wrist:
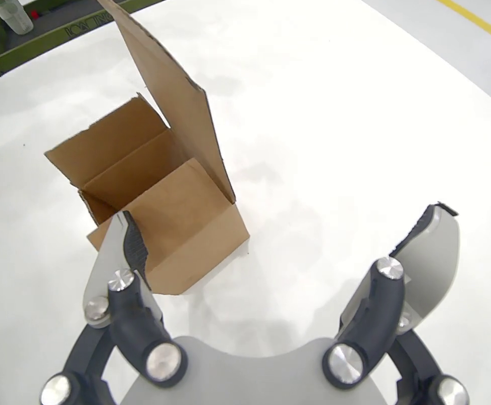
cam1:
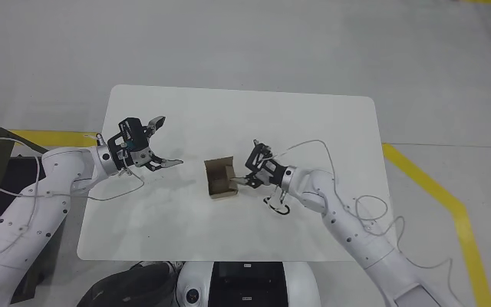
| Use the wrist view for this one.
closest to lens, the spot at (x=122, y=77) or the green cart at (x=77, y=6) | The spot at (x=122, y=77) |
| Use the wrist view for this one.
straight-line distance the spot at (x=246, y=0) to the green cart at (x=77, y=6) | 0.873 meters |
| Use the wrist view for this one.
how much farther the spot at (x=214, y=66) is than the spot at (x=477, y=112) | 0.087 meters |
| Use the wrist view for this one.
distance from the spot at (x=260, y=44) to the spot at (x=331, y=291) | 0.330 meters |
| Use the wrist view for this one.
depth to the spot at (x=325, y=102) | 0.275 meters |
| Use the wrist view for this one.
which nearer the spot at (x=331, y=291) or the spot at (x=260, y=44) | The spot at (x=331, y=291) |
